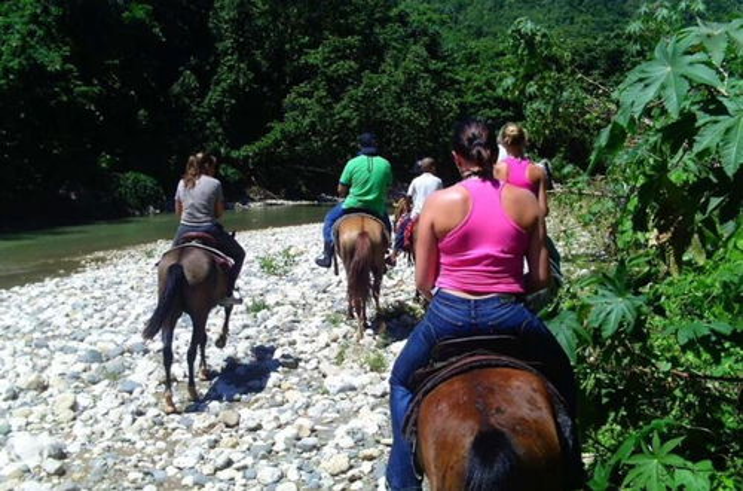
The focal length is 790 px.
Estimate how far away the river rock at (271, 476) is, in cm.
555.5
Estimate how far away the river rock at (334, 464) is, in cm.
557.0
